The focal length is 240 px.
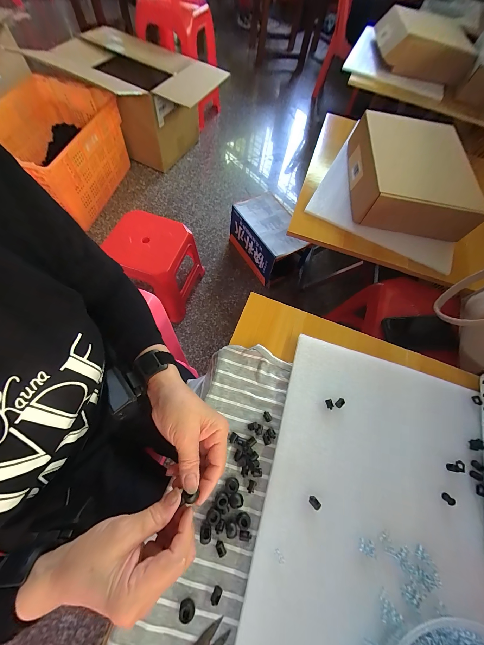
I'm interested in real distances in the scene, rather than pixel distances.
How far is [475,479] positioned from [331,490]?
8.54 inches

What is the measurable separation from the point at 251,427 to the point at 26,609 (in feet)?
0.84

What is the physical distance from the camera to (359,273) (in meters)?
1.04

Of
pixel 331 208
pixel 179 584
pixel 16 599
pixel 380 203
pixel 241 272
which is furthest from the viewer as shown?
pixel 241 272

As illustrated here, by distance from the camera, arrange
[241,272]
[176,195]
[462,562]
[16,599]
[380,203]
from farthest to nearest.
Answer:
[176,195], [241,272], [380,203], [462,562], [16,599]

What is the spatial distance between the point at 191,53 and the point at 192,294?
1.39 metres

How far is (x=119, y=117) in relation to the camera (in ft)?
3.92

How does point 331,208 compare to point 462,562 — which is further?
point 331,208

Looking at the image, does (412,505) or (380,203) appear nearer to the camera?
(412,505)

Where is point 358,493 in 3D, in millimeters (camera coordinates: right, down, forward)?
(153, 225, 313)

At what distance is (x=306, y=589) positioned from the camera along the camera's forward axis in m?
0.27

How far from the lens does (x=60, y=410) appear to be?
23.4 cm

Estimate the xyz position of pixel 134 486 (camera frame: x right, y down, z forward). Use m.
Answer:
(-0.163, 0.249, 0.360)

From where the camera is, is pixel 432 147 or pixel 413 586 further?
pixel 432 147

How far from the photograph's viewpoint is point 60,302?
0.22 metres

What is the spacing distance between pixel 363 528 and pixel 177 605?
0.23 meters

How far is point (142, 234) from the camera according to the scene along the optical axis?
0.83 meters

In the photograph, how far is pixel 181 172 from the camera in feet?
4.67

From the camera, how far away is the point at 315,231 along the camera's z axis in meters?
0.59

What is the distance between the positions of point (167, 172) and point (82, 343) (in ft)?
4.83

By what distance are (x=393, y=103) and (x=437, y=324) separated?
0.94 m

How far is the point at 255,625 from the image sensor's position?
262mm

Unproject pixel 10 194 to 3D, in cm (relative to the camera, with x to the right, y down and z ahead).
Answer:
(-17.0, -9.4, 17.4)
